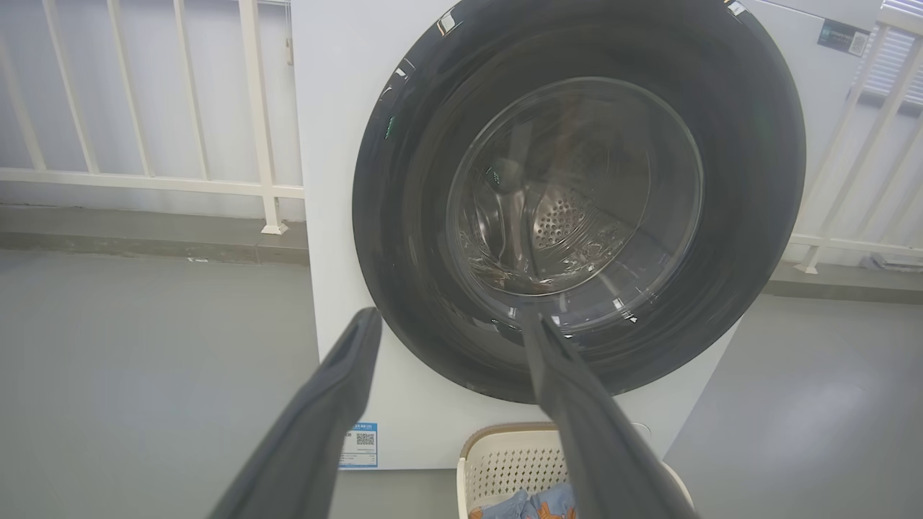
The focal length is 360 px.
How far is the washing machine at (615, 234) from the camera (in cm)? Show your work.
True span ~ 50.3 cm
Opposite edges: (308, 234), (788, 234)
Span in pixels = 788 - 308 = 480 px
Depth = focal length * true span / span in pixels = 360 * 50.3 / 480 = 37.7 cm
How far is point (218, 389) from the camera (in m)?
0.662
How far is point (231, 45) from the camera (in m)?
0.914
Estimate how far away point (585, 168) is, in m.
0.398
